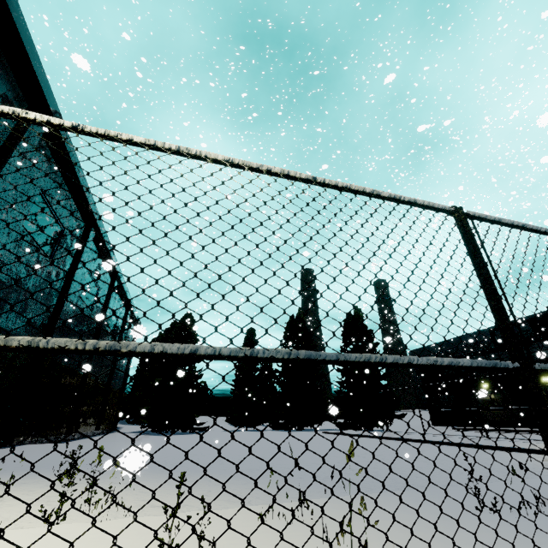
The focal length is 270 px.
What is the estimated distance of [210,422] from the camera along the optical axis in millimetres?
52344

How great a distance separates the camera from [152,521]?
123 inches

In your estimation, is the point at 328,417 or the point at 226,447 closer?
the point at 226,447

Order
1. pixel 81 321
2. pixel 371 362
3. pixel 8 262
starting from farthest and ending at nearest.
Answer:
1. pixel 81 321
2. pixel 8 262
3. pixel 371 362

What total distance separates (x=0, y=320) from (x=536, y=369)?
1964 cm

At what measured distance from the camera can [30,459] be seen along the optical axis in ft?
31.8

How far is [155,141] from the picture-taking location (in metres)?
2.17

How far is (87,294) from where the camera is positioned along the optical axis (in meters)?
24.8

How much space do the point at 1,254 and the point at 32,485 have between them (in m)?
12.3

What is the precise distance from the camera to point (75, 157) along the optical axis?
16984 mm

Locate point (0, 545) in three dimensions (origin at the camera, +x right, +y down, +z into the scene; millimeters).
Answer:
(-2535, 2519, 2539)

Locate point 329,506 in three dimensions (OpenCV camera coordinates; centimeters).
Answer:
(71, 301, 354)

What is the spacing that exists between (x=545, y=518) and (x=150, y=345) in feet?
15.1

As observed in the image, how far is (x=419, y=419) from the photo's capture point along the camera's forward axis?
6200 centimetres

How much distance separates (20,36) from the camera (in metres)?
11.2

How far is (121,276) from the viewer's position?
30766mm

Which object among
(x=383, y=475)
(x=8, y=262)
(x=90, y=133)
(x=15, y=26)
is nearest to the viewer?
(x=90, y=133)

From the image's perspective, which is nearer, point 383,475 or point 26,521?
point 26,521

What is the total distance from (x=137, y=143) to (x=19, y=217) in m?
17.1

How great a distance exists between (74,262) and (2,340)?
2366 cm

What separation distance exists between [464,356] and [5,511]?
1593 inches

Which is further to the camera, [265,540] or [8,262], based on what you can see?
[8,262]

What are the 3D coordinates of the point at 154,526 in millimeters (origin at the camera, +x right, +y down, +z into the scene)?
(-1284, 2711, 2945)
